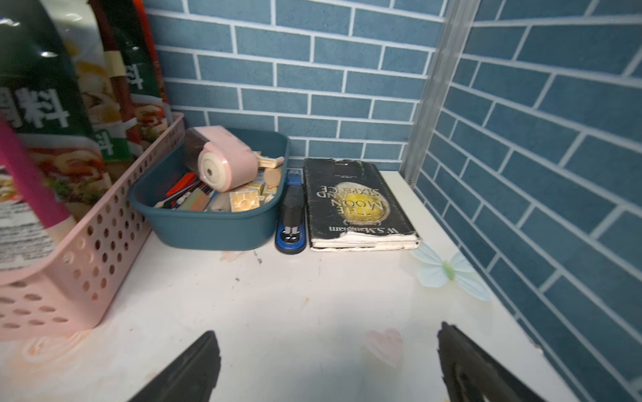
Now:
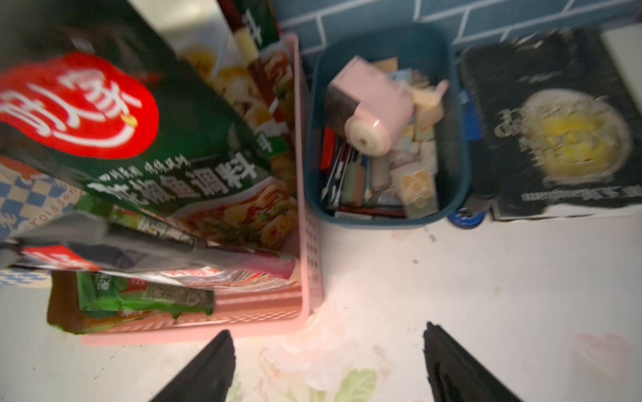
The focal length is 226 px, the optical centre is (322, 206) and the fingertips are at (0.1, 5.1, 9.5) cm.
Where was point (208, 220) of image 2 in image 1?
out of view
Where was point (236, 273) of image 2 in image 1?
out of view
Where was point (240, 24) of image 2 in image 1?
[114, 49]
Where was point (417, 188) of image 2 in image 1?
[245, 205]
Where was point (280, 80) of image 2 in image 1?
[154, 127]
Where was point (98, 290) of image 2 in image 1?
out of view
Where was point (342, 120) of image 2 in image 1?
[198, 158]
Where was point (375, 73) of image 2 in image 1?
[230, 135]
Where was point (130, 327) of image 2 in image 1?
out of view
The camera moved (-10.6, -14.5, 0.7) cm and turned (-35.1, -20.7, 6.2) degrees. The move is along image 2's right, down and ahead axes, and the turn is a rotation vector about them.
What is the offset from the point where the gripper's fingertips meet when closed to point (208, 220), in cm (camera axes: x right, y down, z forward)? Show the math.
Match in image 1: out of view, so can't triangulate
Depth by eye ~ 20.9 cm
Right of the camera = (x - centre x) * depth / focal length = (208 - 322) * 20.9 / 226 = -10.5 cm
Down from the camera = (y - centre y) * depth / focal length = (220 - 206) * 20.9 / 226 = 1.3 cm
Offset = (right, down, depth) - fingertips = (-10.5, 1.3, 20.9) - (0.1, 5.1, 9.5) = (-10.6, -3.8, 11.4) cm
Between the fingers? no
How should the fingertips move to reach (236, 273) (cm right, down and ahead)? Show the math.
Match in image 1: out of view, so can't triangulate
Depth by eye ~ 14.2 cm
Right of the camera ~ -5.4 cm
Down from the camera ~ 3.9 cm
Offset = (right, down, depth) - fingertips = (-5.4, 3.9, 14.2) - (0.1, 5.1, 9.5) = (-5.5, -1.2, 4.7) cm
Between the fingers? no
